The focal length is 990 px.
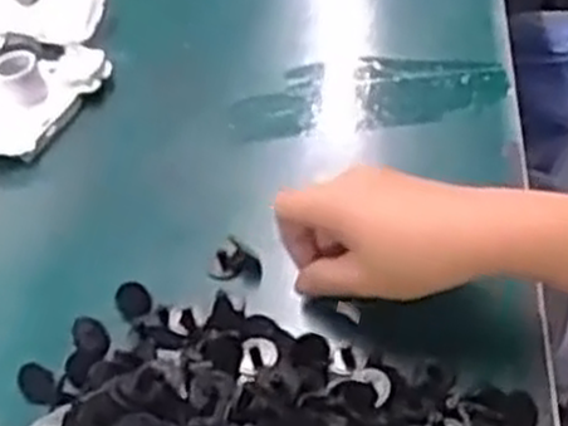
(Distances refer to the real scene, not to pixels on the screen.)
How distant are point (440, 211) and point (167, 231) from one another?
6.98 inches

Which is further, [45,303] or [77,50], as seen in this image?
[77,50]

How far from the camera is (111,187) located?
601mm

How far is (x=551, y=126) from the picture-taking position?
2.918 ft

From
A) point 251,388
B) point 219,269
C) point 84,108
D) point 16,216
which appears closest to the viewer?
point 251,388

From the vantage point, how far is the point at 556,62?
0.86 m

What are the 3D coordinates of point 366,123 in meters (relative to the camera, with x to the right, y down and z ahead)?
(0.049, -0.053, 0.594)

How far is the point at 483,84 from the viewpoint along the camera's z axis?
23.75 inches

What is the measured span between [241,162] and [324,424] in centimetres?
23.1

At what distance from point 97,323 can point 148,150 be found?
13.6cm

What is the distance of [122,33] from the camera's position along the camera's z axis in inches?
27.42

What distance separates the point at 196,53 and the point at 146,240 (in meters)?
0.17

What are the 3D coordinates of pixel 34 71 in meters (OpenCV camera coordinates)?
(-0.153, -0.087, 0.648)

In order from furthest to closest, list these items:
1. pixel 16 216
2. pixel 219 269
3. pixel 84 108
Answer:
pixel 84 108, pixel 16 216, pixel 219 269

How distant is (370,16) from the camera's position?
2.182 ft

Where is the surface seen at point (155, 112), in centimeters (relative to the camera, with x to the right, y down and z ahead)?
(-8.0, -6.3, 64.9)

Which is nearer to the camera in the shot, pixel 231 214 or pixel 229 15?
pixel 231 214

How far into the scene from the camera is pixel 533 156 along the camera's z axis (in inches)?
35.77

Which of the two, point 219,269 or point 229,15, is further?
point 229,15

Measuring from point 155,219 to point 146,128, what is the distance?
0.09 m

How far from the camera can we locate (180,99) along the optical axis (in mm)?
653

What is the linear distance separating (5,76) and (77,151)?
0.212ft

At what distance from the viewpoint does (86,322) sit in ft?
1.70
